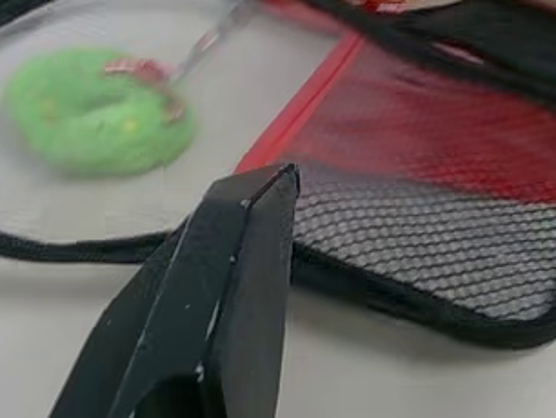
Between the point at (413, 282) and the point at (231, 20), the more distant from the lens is the point at (231, 20).
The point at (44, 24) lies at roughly 0.347 metres from the camera.
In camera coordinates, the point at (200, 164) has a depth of 0.265 metres.
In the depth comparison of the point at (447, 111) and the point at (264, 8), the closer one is the point at (447, 111).
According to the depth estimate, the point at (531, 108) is 0.259 metres from the camera.
